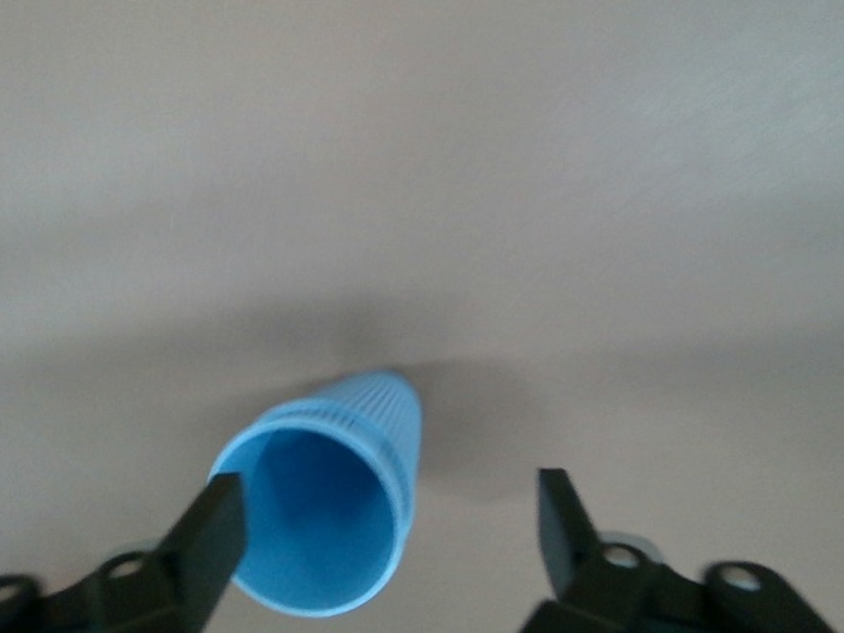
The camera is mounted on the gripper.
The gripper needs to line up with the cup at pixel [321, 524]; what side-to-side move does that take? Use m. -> Looks like 0.036m left.
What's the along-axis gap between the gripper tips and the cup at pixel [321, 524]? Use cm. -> About 8.5cm.
